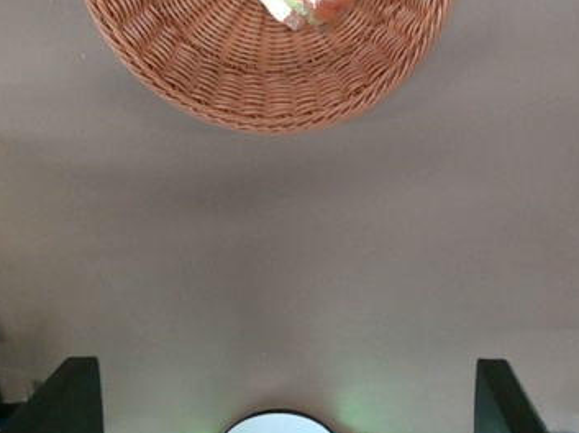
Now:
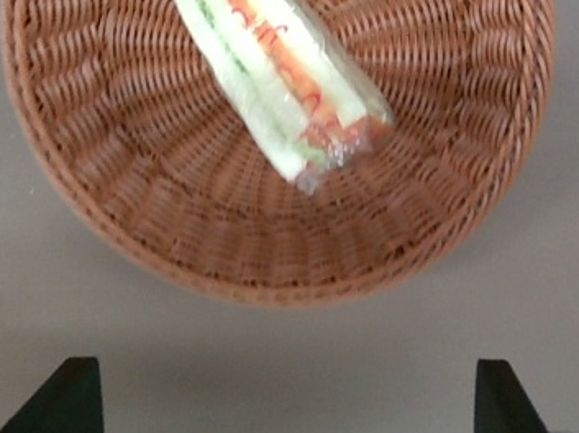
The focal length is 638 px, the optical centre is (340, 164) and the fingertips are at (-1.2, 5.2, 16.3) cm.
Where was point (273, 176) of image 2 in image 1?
[265, 40]
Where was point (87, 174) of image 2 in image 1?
[131, 35]
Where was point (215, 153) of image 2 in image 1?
[223, 23]
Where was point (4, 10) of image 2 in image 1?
out of view
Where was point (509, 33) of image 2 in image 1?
out of view
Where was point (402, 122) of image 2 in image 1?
out of view
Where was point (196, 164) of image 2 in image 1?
[208, 32]
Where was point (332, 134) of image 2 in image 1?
out of view
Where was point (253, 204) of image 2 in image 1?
[251, 62]
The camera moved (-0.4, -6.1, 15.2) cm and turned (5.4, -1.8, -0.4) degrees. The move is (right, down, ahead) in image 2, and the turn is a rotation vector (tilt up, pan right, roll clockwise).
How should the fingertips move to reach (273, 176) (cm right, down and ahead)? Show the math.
Match in image 1: (265, 40)
Lens distortion: small
Without the rotation = (265, 40) rotated by (-5.4, 1.8, 0.4) degrees = (287, 101)
Disparity in y = 101 - 176 = -75 px
Pixels from centre = 101 - 164 = -63 px
Depth = (focal length * move down - pixels from centre * move ahead) / disparity = (638 * (-6.1) - (-63) * 15.2) / (-75) = (-3891.8 - (-957.6)) / (-75) = -2934.2 / (-75) = 39.1 cm
Right of the camera = (x - centre x) * depth / focal length = (273 - 340) * 39.1 / 638 = -4.1 cm
Down from the camera = (y - centre y) * depth / focal length = (176 - 164) * 39.1 / 638 = 0.7 cm
From the fingertips = (right, down, depth) - fingertips = (-4.1, 0.7, 39.1) - (-1.2, 5.2, 16.3) = (-2.9, -4.5, 22.8) cm
Would closing now pinch that exact spot? no
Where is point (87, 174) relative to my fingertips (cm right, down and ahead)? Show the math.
Match in image 1: (131, 35)
Lens distortion: small
Without the rotation = (131, 35) rotated by (-5.4, 1.8, 0.4) degrees = (156, 96)
Disparity in y = 96 - 174 = -78 px
Pixels from centre = 96 - 164 = -68 px
Depth = (focal length * move down - pixels from centre * move ahead) / disparity = (638 * (-6.1) - (-68) * 15.2) / (-78) = (-3891.8 - (-1033.6)) / (-78) = -2858.2 / (-78) = 36.6 cm
Right of the camera = (x - centre x) * depth / focal length = (87 - 340) * 36.6 / 638 = -14.5 cm
Down from the camera = (y - centre y) * depth / focal length = (174 - 164) * 36.6 / 638 = 0.6 cm
From the fingertips = (right, down, depth) - fingertips = (-14.5, 0.6, 36.6) - (-1.2, 5.2, 16.3) = (-13.3, -4.6, 20.3) cm
Would closing now pinch that exact spot? no
